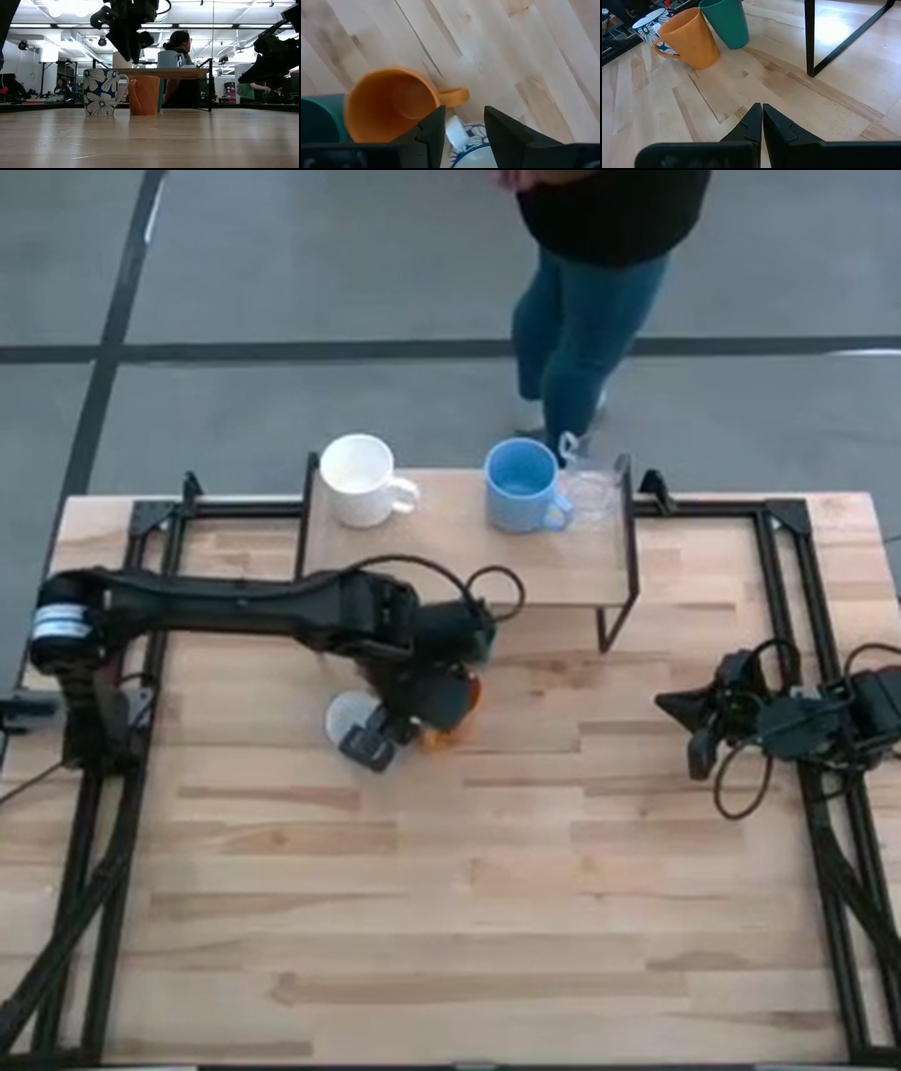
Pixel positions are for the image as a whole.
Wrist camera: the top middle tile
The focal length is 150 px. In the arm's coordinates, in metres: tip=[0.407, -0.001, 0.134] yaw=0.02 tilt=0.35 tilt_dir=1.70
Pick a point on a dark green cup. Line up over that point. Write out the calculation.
Dark green cup: pixel (318, 118)
Where the gripper would land: (463, 104)
Gap right in the image ≈ -0.176 m
Gap up in the image ≈ -0.020 m
Image right, in the arm's axes = (cos(yaw), sin(yaw)) = (cos(0.02), sin(0.02)) = (1.000, 0.020)
Image up, in the arm's axes = (-sin(yaw), cos(yaw)) = (-0.020, 1.000)
Move = gap right × image right + gap up × image up = -0.176 × (1.000, 0.020) + (-0.020) × (-0.020, 1.000) = (-0.176, -0.024) m
Goal = tip + move = (0.407, -0.001) + (-0.176, -0.024) = (0.231, -0.025) m
Length of the move = √((-0.176)² + (-0.024)²) = 0.178 m
Lined up to begin with (within 0.02 m)? 0.178 ≥ 0.02, so no
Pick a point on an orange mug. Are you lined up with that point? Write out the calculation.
Orange mug: pixel (389, 110)
Where the gripper would land: (463, 104)
Gap right in the image ≈ -0.098 m
Gap up in the image ≈ -0.013 m
Image right, in the arm's axes = (cos(yaw), sin(yaw)) = (cos(0.02), sin(0.02)) = (1.000, 0.020)
Image up, in the arm's axes = (-sin(yaw), cos(yaw)) = (-0.020, 1.000)
Move = gap right × image right + gap up × image up = -0.098 × (1.000, 0.020) + (-0.013) × (-0.020, 1.000) = (-0.098, -0.015) m
Goal = tip + move = (0.407, -0.001) + (-0.098, -0.015) = (0.309, -0.016) m
Length of the move = √((-0.098)² + (-0.015)²) = 0.099 m
Lined up (within 0.02 m)? 0.099 ≥ 0.02, so no
